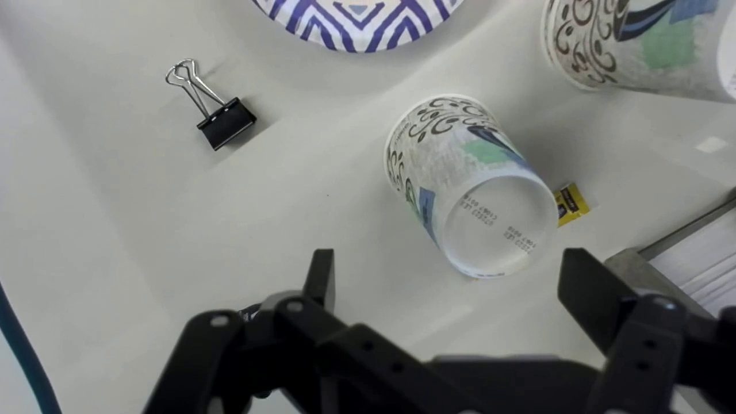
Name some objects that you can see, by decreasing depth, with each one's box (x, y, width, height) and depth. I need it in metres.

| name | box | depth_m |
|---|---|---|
| yellow packet | [554, 183, 37, 44] | 0.335 |
| black binder clip | [166, 59, 91, 92] | 0.274 |
| patterned paper cup | [384, 94, 174, 184] | 0.208 |
| patterned paper cup | [541, 0, 195, 102] | 0.181 |

